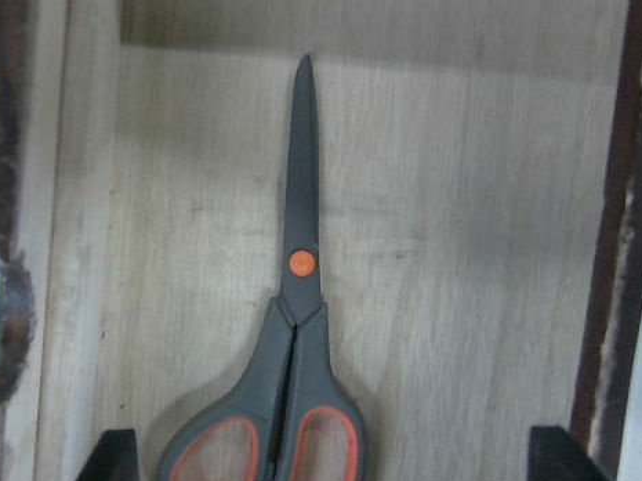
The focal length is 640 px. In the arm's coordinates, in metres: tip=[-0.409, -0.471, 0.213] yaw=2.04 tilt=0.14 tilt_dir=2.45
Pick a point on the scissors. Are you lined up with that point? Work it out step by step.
Scissors: pixel (292, 425)
Spot straight below the gripper: (282, 351)
Offset right in the picture ≈ 0.003 m
Offset up in the picture ≈ -0.027 m
Picture right, in the arm's axes = (cos(yaw), sin(yaw)) = (cos(2.04), sin(2.04)) = (-0.452, 0.892)
Picture up, in the arm's axes = (-sin(yaw), cos(yaw)) = (-0.892, -0.452)
Move = offset right · picture right + offset up · picture up = 0.003 · (-0.452, 0.892) + (-0.027) · (-0.892, -0.452) = (0.023, 0.015) m
Goal = tip + move = (-0.409, -0.471) + (0.023, 0.015) = (-0.386, -0.456) m
Length of the move = √(0.023² + 0.015²) = 0.027 m
Lined up (within 0.02 m)? 0.027 ≥ 0.02, so no
